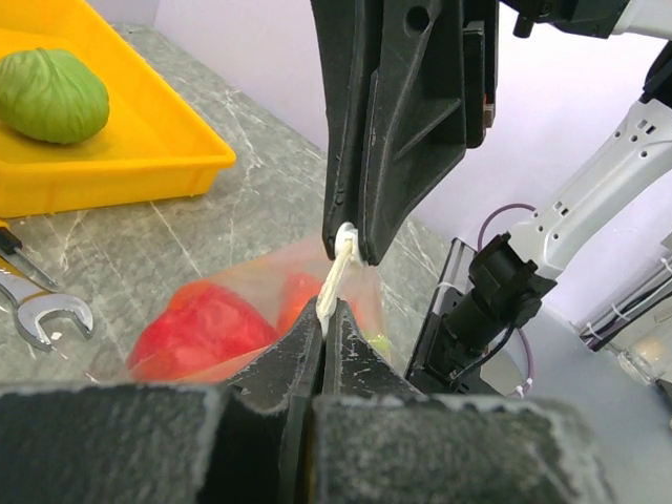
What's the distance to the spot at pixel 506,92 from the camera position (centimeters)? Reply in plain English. Looking through the camera, the spot at pixel 506,92 is about 69.9 cm away.
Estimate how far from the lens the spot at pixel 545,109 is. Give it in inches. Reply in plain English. Along the camera's viewing axis, the spot at pixel 545,109 is 27.2 in out.
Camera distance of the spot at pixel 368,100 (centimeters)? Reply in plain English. The depth of the spot at pixel 368,100 is 15.4 cm.
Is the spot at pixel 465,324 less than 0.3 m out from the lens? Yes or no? no
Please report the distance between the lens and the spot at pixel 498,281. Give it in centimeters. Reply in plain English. The distance from the camera to the spot at pixel 498,281 is 50.3 cm.
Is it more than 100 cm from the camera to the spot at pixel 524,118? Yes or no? no
